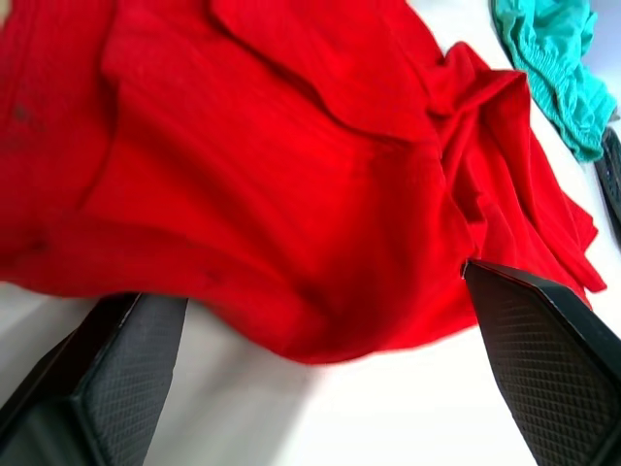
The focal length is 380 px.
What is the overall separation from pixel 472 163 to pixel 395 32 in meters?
0.09

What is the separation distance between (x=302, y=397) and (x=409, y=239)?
0.195 ft

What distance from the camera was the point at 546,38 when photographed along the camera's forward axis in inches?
18.00

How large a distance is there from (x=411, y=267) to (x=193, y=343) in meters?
0.07

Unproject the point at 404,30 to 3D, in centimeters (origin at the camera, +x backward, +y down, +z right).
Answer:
(-21.3, -11.3, 5.3)

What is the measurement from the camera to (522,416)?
7.5 cm

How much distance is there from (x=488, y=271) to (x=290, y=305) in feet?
0.17

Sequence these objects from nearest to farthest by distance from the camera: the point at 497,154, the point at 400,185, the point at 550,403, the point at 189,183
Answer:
the point at 550,403 < the point at 189,183 < the point at 400,185 < the point at 497,154

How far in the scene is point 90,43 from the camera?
0.09 metres

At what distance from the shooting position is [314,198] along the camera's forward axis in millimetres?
125

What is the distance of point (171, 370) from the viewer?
78mm

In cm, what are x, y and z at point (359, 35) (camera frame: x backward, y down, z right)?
(-16.1, -8.3, 2.1)

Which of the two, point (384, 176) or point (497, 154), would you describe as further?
point (497, 154)

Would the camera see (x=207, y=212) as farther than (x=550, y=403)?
Yes

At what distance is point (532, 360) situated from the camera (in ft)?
0.23

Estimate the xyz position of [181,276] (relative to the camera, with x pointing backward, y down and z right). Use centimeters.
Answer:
(-7.8, 0.9, -2.7)

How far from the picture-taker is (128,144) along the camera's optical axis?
0.278 ft

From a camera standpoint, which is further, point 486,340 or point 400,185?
point 400,185

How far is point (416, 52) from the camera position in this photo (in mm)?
213

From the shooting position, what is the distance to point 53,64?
0.264 ft

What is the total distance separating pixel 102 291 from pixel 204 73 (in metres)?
0.07

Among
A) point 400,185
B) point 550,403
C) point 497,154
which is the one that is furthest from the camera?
point 497,154

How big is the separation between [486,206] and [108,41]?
0.17 meters
